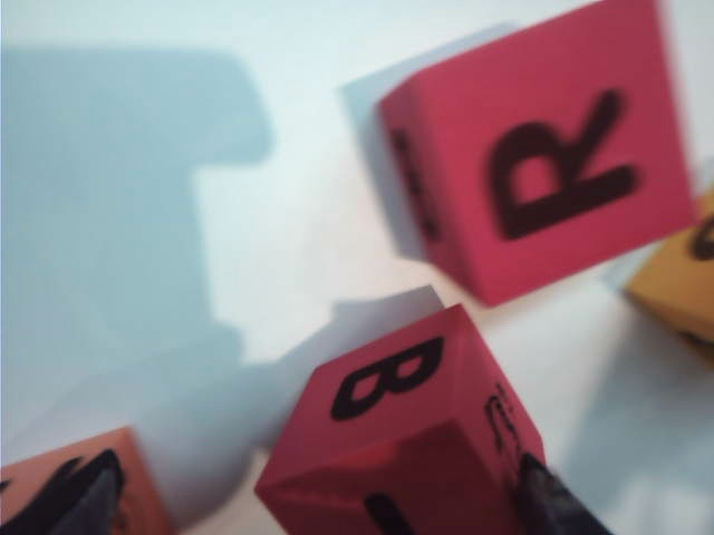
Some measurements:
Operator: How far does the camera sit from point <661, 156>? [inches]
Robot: ~4.2 inches
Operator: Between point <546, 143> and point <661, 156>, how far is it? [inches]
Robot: ~1.0 inches
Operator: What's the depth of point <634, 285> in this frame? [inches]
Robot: ~6.3 inches
